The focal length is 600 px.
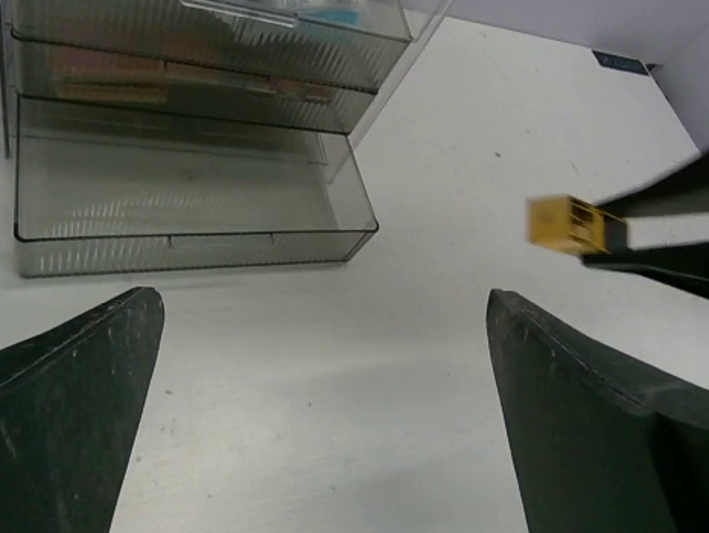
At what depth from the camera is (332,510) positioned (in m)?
0.386

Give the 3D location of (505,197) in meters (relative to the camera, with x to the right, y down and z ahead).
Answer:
(0.154, -0.071, 0.608)

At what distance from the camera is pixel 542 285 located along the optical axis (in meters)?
0.567

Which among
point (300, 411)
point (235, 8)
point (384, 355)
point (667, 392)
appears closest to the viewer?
point (667, 392)

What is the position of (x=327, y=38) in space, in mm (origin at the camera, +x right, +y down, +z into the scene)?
(-17, -147, 379)

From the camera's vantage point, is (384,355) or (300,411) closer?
(300,411)

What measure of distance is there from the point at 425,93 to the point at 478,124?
0.068 m

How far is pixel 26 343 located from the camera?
0.104 metres

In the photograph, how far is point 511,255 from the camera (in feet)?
1.869

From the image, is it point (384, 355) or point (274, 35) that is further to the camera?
point (384, 355)

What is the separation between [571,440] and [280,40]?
334 mm

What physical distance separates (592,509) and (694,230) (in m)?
0.740

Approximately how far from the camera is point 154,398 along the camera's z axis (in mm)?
372

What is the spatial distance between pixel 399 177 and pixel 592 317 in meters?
0.228

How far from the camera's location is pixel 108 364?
119 millimetres

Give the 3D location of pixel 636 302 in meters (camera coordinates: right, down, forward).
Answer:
(0.287, 0.036, 0.613)

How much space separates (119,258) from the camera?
14.92 inches

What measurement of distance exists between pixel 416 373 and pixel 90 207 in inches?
10.50

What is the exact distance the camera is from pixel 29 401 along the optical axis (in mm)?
90

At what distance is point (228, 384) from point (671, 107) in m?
0.784

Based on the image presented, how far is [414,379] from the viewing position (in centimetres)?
45.8

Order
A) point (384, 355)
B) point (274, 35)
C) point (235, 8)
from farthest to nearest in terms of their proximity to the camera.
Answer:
point (384, 355) > point (274, 35) > point (235, 8)
